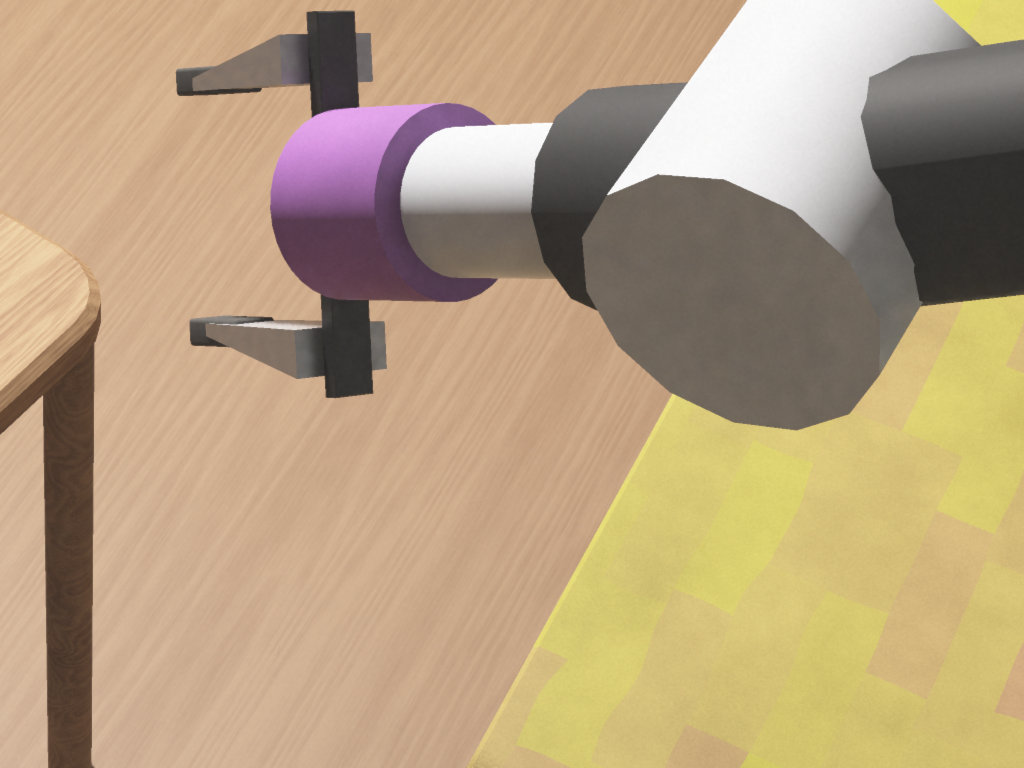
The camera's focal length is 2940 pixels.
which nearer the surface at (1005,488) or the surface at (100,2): The surface at (1005,488).
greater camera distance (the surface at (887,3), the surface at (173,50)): The surface at (173,50).
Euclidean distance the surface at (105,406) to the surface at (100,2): 0.42m.
